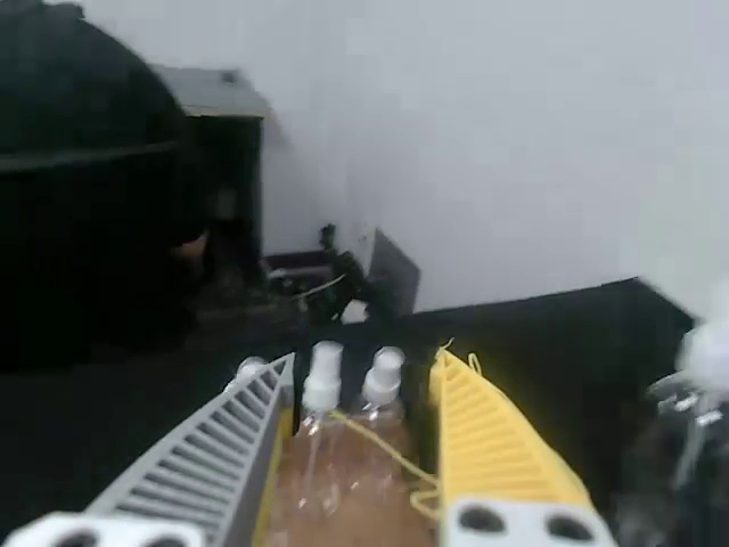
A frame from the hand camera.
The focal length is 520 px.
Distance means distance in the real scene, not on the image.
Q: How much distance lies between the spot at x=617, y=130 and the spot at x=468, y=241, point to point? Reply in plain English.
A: ~47.0 centimetres
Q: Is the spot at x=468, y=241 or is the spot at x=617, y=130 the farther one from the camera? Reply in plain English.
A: It would be the spot at x=468, y=241.
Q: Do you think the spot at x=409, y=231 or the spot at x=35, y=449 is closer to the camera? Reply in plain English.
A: Looks like the spot at x=35, y=449.
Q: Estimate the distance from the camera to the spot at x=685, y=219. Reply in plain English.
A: The camera is 71.5 centimetres from the spot at x=685, y=219.
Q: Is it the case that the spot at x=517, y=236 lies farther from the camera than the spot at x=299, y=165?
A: no
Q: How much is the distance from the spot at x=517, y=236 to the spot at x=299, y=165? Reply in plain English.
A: Straight line: 109.3 centimetres.
